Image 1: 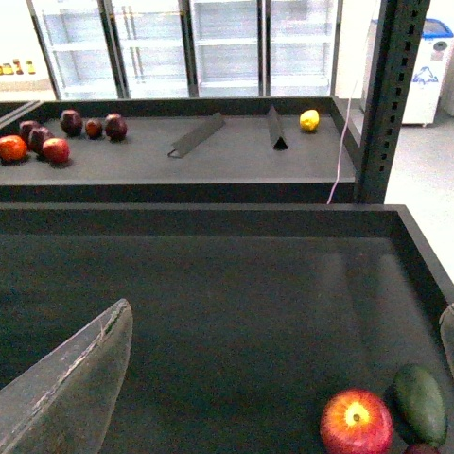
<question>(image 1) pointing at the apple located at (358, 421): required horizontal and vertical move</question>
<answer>4.0 inches to the right and 12.3 inches down.</answer>
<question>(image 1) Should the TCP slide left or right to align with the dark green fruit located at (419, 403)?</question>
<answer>Right.</answer>
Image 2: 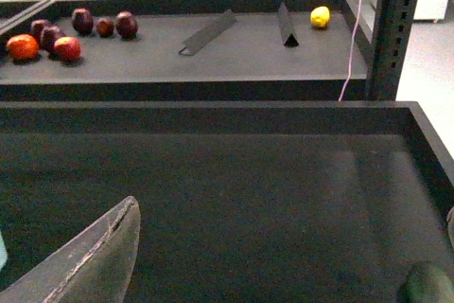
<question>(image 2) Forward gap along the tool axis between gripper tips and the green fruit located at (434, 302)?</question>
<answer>8.0 inches.</answer>
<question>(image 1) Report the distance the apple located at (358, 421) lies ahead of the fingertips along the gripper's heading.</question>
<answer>6.8 inches.</answer>
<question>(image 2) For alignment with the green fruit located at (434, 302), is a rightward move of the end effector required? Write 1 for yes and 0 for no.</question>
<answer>1</answer>
